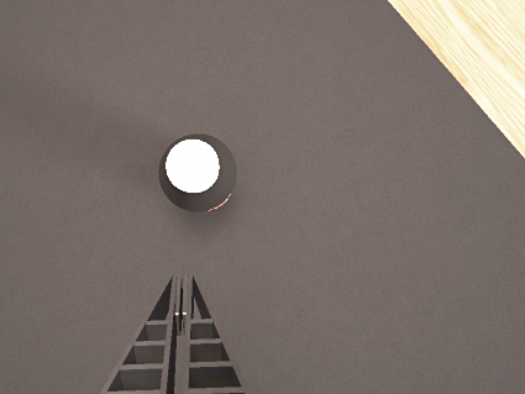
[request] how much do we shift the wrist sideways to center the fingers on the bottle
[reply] Right: 0.005 meters.
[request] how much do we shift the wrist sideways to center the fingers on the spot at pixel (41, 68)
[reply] Left: 0.149 meters.
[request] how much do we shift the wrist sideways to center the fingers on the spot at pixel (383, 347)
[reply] Right: 0.168 meters.
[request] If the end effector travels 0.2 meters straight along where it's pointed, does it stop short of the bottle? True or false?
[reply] False.
